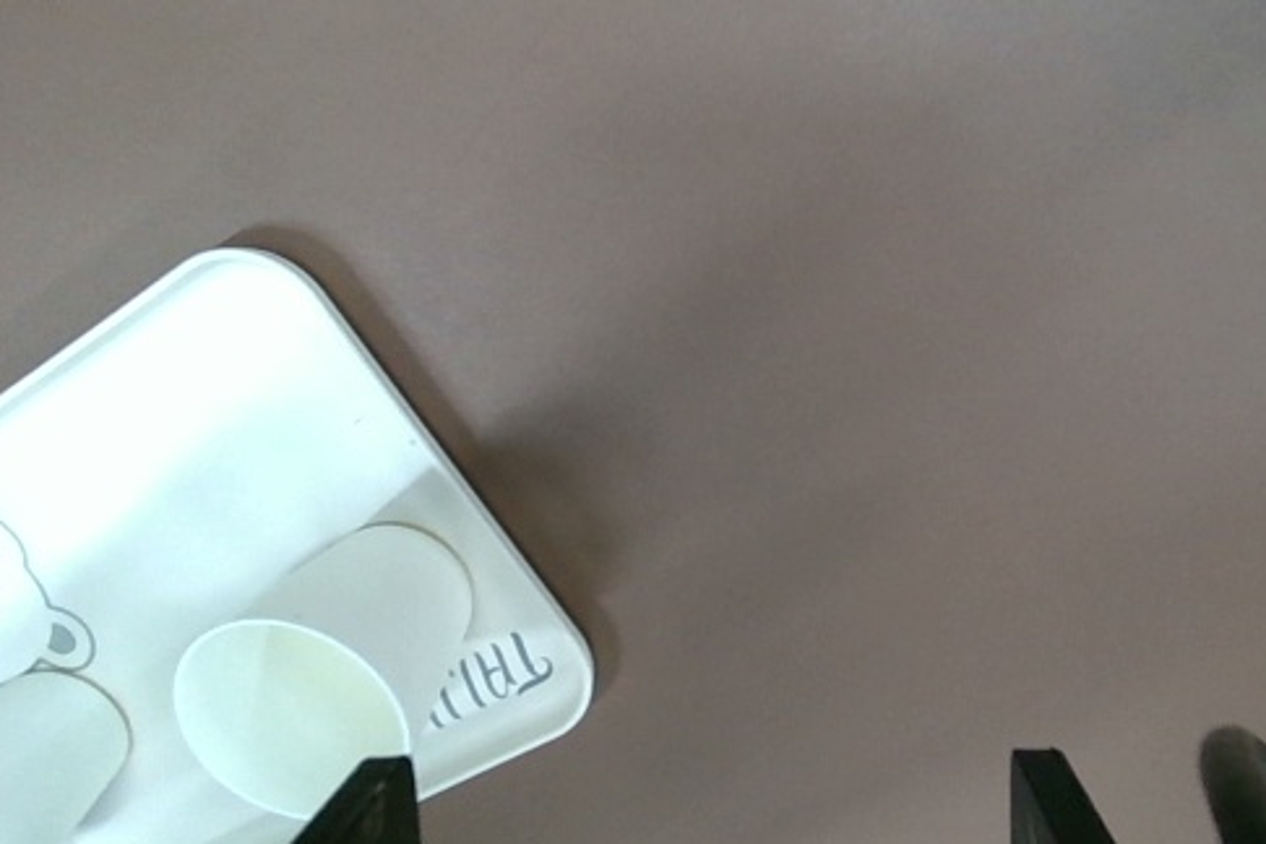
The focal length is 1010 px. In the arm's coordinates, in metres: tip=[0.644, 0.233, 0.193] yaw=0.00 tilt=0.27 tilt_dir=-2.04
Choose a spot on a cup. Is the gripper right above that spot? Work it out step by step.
Cup: pixel (313, 683)
Where the gripper would land: (812, 378)
Error right in the picture ≈ -0.169 m
Error up in the picture ≈ -0.099 m
Picture right, in the arm's axes = (cos(yaw), sin(yaw)) = (cos(0.00), sin(0.00)) = (1.000, 0.000)
Picture up, in the arm's axes = (-sin(yaw), cos(yaw)) = (0.000, 1.000)
Move = error right · picture right + error up · picture up = -0.169 · (1.000, 0.000) + (-0.099) · (0.000, 1.000) = (-0.169, -0.099) m
Goal = tip + move = (0.644, 0.233) + (-0.169, -0.099) = (0.475, 0.134) m
Distance to move = √((-0.169)² + (-0.099)²) = 0.196 m
Lined up (within 0.02 m)? 0.196 ≥ 0.02, so no
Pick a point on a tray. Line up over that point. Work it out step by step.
Tray: pixel (220, 433)
Where the gripper would land: (812, 378)
Error right in the picture ≈ -0.219 m
Error up in the picture ≈ -0.026 m
Picture right, in the arm's axes = (cos(yaw), sin(yaw)) = (cos(0.00), sin(0.00)) = (1.000, 0.000)
Picture up, in the arm's axes = (-sin(yaw), cos(yaw)) = (0.000, 1.000)
Move = error right · picture right + error up · picture up = -0.219 · (1.000, 0.000) + (-0.026) · (0.000, 1.000) = (-0.219, -0.026) m
Goal = tip + move = (0.644, 0.233) + (-0.219, -0.026) = (0.425, 0.207) m
Distance to move = √((-0.219)² + (-0.026)²) = 0.221 m
Lined up before the move (within 0.02 m)? 0.221 ≥ 0.02, so no
